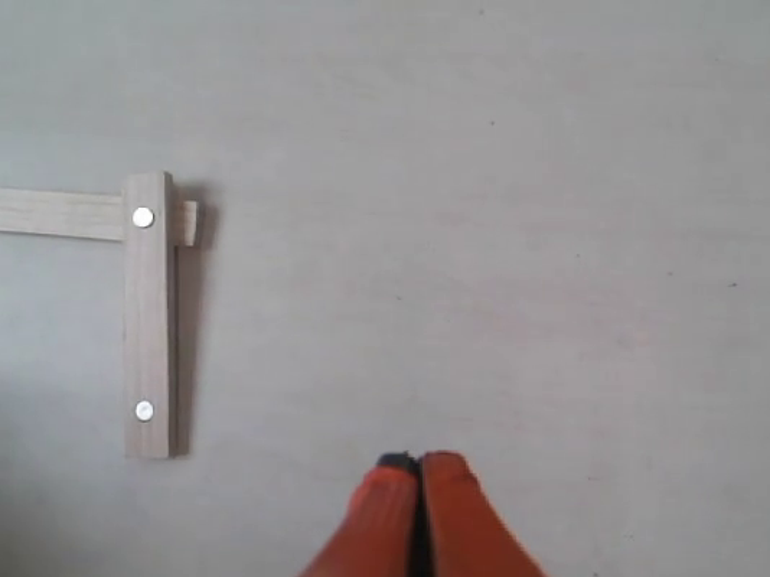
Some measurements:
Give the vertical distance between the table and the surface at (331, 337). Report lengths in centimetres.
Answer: 0.0
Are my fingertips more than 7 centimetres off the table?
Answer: Yep
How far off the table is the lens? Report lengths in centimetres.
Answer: 26.7
